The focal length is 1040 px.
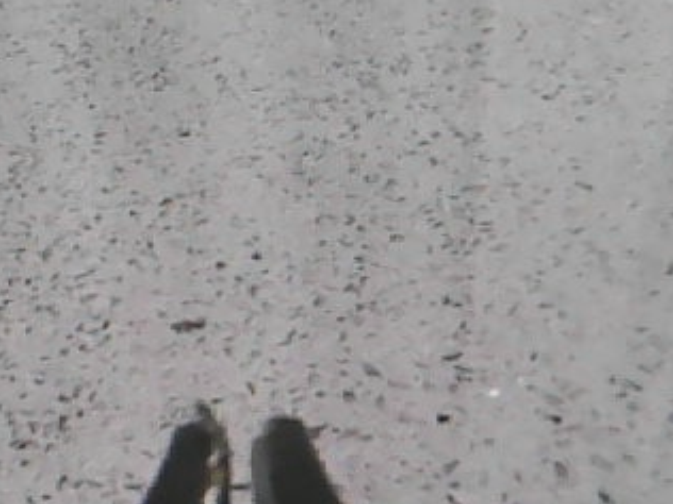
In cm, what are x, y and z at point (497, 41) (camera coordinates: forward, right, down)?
(27.0, 4.1, -5.4)

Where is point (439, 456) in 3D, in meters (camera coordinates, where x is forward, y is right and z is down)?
(0.168, 0.016, 0.032)

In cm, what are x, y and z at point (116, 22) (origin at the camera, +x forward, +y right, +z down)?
(28.8, -6.2, -6.5)

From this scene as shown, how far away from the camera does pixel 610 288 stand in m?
0.20

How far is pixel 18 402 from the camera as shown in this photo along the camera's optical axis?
177mm

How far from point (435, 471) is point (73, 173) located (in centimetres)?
11.2

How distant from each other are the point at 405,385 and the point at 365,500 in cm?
2.5

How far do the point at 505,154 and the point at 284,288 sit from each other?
2.49 inches

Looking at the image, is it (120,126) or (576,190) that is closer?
(576,190)

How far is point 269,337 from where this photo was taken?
0.620 ft

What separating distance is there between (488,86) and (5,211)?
0.12 metres

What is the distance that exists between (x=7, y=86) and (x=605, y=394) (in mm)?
168

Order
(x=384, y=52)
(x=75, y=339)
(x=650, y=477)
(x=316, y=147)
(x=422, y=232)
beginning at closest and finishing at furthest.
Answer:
(x=650, y=477) < (x=75, y=339) < (x=422, y=232) < (x=316, y=147) < (x=384, y=52)

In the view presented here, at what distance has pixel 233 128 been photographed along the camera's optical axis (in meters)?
0.24

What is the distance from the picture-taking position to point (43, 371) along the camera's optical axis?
0.18m

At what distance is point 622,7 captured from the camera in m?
0.28

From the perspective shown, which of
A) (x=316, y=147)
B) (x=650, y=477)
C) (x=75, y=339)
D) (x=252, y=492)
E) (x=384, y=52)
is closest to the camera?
(x=252, y=492)

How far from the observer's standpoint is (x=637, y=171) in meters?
0.23

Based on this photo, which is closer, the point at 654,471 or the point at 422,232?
the point at 654,471

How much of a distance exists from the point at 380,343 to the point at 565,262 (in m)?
0.04

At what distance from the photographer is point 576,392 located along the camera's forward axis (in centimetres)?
17.8

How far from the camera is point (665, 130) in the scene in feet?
0.78

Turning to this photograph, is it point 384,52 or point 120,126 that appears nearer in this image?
point 120,126
